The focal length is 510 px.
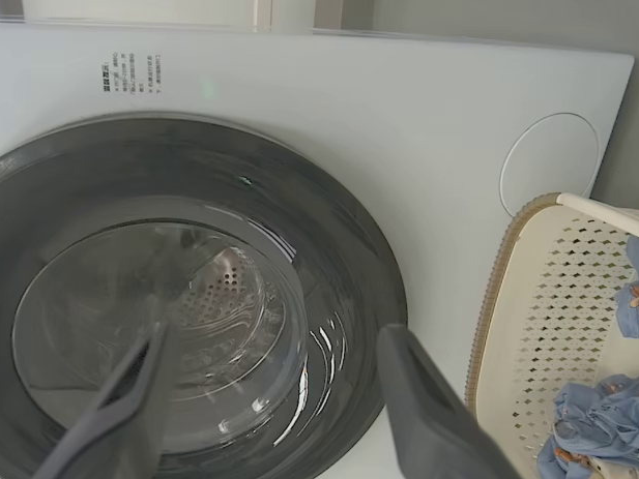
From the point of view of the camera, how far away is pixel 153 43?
0.384 m

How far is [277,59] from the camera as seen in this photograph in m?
0.414

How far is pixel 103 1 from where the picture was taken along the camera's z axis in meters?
1.084

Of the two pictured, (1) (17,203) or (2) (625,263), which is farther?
(2) (625,263)

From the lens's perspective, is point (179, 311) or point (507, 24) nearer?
point (179, 311)

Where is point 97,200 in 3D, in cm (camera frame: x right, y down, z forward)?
(-17.7, -3.1, 39.7)

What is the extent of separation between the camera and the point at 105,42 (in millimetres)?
375

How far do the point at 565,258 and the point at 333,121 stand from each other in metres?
0.256

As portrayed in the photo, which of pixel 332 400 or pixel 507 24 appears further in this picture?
pixel 507 24

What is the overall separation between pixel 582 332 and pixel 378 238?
25.0 centimetres

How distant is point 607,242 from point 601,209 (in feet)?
0.477

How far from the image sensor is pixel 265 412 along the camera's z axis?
1.817 ft

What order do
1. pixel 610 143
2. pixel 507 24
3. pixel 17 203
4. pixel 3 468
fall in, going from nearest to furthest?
pixel 17 203 < pixel 3 468 < pixel 610 143 < pixel 507 24

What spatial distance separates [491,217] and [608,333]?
0.555 ft

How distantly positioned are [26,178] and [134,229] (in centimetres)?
10.0

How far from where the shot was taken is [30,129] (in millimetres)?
384

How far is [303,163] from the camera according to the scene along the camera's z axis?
1.355 ft

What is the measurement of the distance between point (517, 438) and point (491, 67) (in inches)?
14.29

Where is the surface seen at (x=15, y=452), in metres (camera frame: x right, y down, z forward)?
(-0.303, 0.214, 0.474)

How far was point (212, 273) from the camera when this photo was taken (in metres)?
0.516

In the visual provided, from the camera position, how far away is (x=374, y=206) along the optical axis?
492mm

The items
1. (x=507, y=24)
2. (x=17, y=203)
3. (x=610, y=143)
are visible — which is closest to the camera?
(x=17, y=203)

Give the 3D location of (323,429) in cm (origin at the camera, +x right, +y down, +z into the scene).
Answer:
(0.4, 20.4, 54.6)
